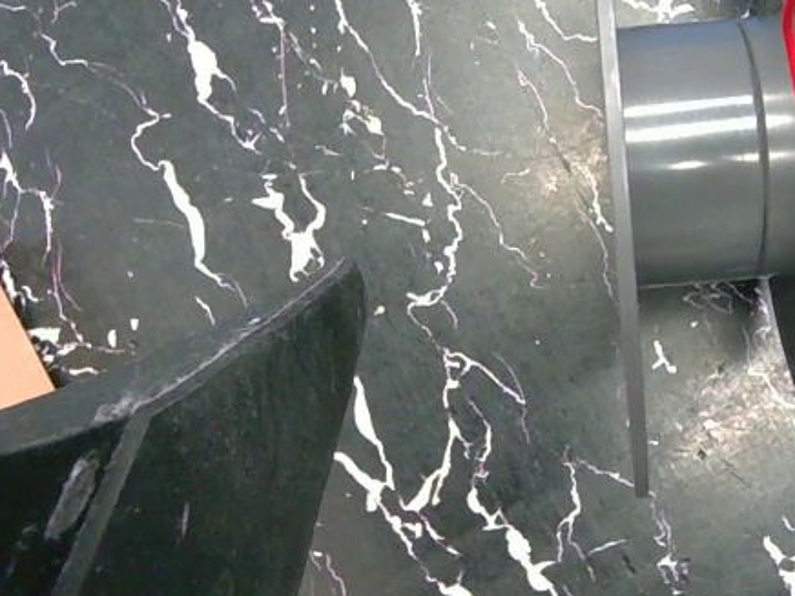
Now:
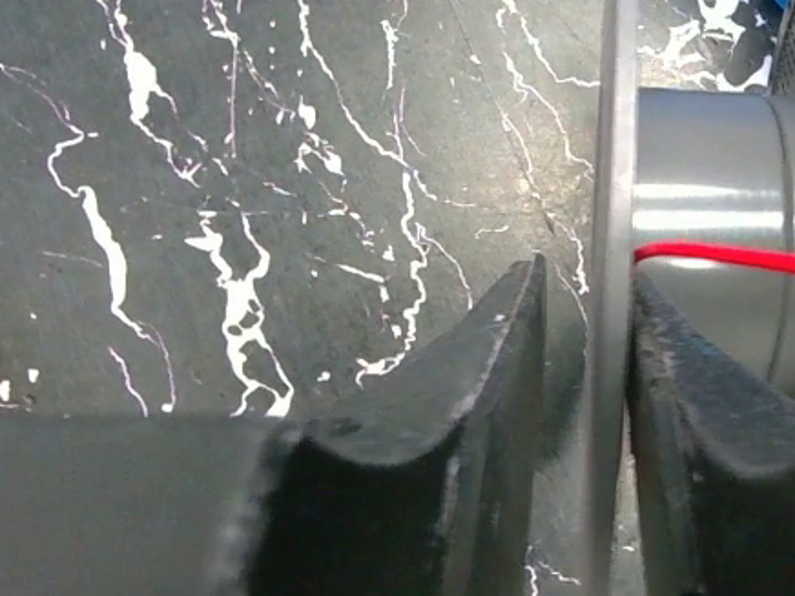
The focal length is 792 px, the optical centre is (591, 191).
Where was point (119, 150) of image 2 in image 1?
[190, 127]
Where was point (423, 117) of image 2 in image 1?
[449, 79]
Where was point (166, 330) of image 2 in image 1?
[242, 279]
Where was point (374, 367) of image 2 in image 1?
[422, 299]
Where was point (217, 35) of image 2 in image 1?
[265, 21]
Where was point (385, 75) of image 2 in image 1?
[413, 45]
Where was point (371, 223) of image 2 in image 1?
[410, 174]
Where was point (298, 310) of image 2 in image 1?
[353, 254]
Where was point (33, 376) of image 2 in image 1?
[134, 324]
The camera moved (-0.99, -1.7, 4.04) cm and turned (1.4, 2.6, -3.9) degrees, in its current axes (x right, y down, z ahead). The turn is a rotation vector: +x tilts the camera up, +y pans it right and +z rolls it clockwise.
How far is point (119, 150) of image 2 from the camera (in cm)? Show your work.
Match in image 1: (190, 127)
Lens distortion: small
With the camera's turn undone = (190, 127) rotated by (-1.4, -2.6, 3.9) degrees = (149, 116)
Disparity in y = 116 - 150 = -34 px
Pixels from centre = 116 - 191 = -75 px
Depth = (focal length * move down - pixels from centre * move ahead) / disparity = (792 * (-1.7) - (-75) * 4.04) / (-34) = (-1346.4 - (-303)) / (-34) = -1043.4 / (-34) = 30.7 cm
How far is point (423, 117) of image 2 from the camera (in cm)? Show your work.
Match in image 1: (449, 79)
Lens distortion: small
With the camera's turn undone = (449, 79) rotated by (-1.4, -2.6, 3.9) degrees = (420, 87)
Disparity in y = 87 - 117 = -30 px
Pixels from centre = 87 - 191 = -104 px
Depth = (focal length * move down - pixels from centre * move ahead) / disparity = (792 * (-1.7) - (-104) * 4.04) / (-30) = (-1346.4 - (-420.16)) / (-30) = -926.24 / (-30) = 30.9 cm
